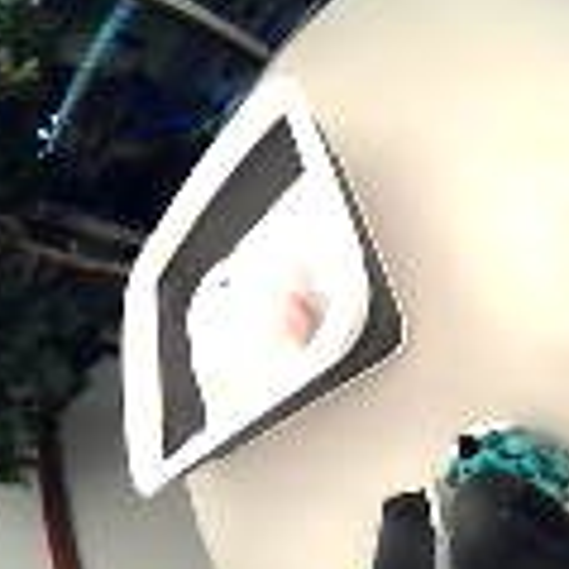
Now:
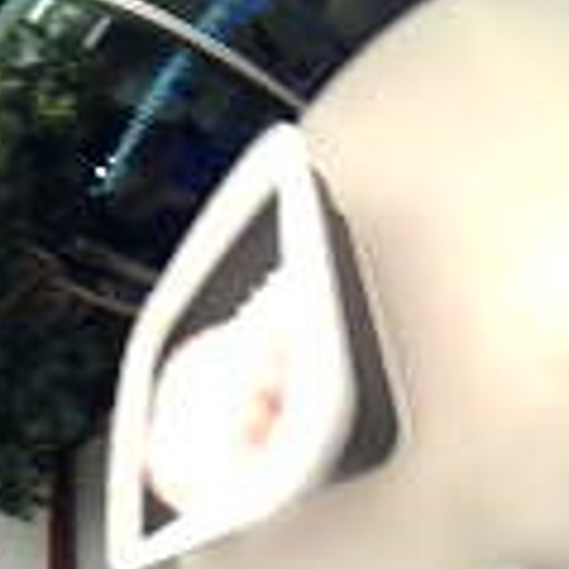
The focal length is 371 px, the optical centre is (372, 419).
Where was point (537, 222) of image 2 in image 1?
[506, 153]
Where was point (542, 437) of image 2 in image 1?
[515, 328]
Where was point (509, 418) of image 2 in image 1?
[487, 314]
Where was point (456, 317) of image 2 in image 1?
[438, 235]
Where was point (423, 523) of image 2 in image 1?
[420, 409]
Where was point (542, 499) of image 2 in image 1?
[518, 377]
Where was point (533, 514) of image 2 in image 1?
[511, 389]
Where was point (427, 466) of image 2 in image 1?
[420, 360]
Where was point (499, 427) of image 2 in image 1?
[479, 323]
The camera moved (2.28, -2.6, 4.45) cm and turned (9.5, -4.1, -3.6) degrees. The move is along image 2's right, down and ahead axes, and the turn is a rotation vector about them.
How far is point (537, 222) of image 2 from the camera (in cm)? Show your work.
Match in image 1: (506, 153)
Lens distortion: too large to triangulate
Estimated depth ≈ 21.2 cm
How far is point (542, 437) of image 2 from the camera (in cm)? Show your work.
Match in image 1: (515, 328)
Lens distortion: too large to triangulate
Estimated depth ≈ 19.4 cm
